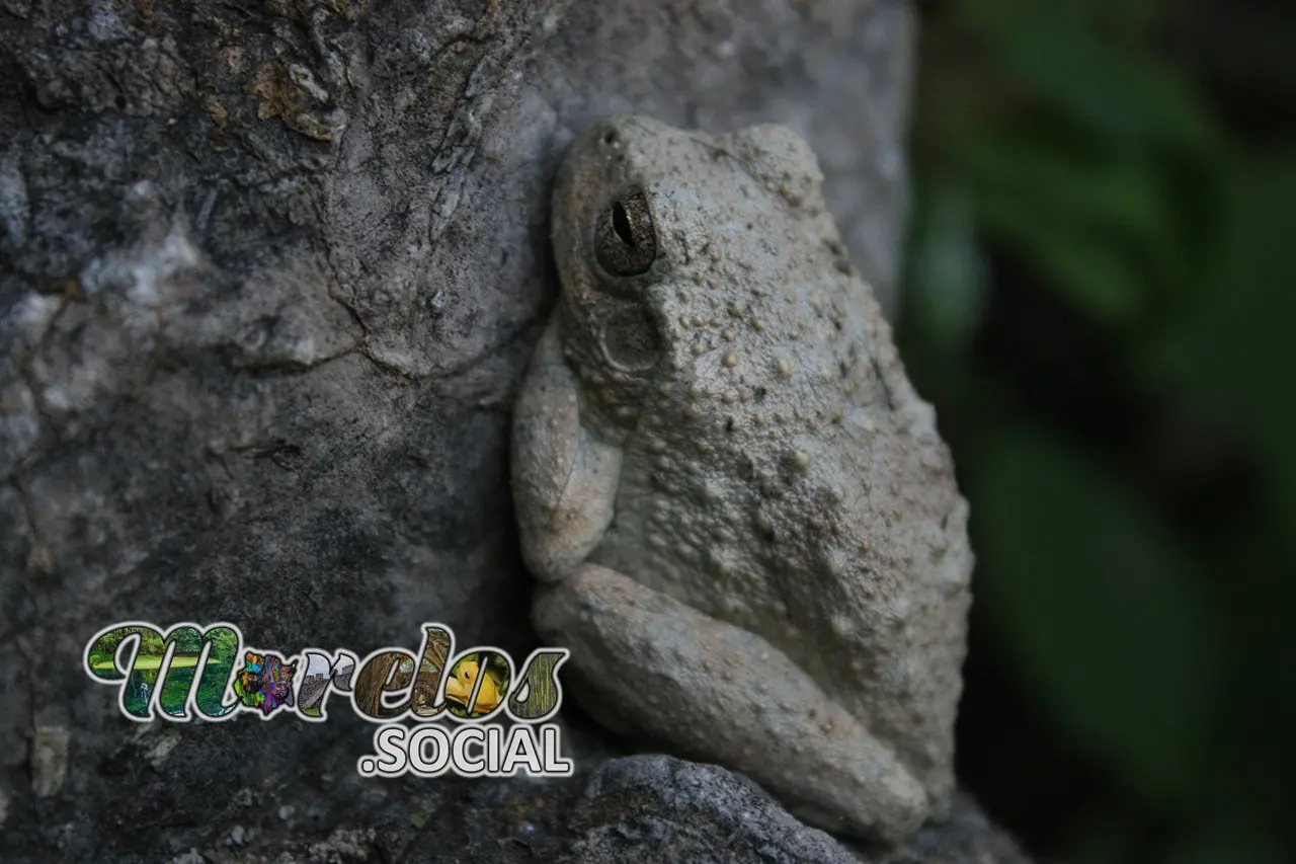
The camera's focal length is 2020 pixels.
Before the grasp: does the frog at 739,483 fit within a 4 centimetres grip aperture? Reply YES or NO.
YES.
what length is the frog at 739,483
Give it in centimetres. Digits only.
4
